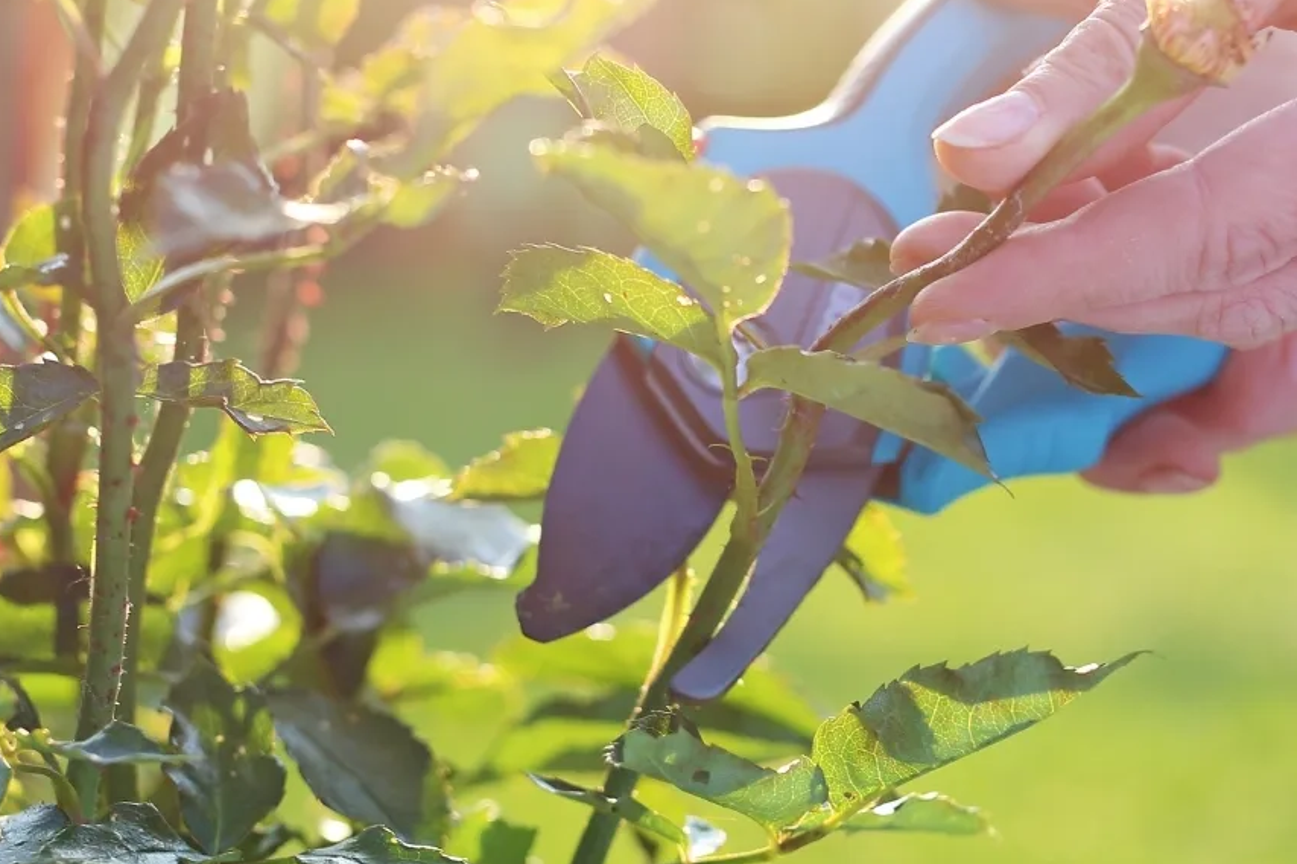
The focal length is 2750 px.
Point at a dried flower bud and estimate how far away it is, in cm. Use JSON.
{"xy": [1200, 25], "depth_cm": 32.1}
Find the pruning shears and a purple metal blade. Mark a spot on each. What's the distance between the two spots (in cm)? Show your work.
Pruning shears: at (832, 204), depth ~ 46.4 cm
Purple metal blade: at (618, 505), depth ~ 42.6 cm
Difference across the image ~ 6.2 cm
Depth difference = 46.4 - 42.6 = 3.8 cm
Total distance = sqrt(difference across the image**2 + depth difference**2) = sqrt(6.2**2 + 3.8**2) = 7.3 cm
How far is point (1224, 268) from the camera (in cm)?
40.1
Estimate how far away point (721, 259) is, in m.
0.333
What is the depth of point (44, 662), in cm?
43.6
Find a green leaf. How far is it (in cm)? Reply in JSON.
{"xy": [941, 718], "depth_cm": 35.7}
